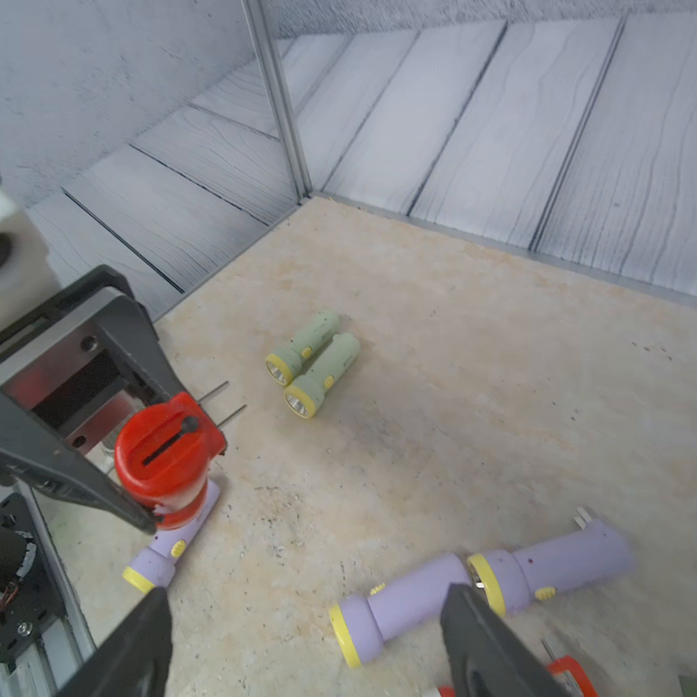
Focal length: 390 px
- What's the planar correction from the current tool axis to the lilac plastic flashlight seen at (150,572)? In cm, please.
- 16.1 cm to the left, then 24.8 cm down
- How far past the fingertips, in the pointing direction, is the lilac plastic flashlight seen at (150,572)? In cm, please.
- 19.7 cm
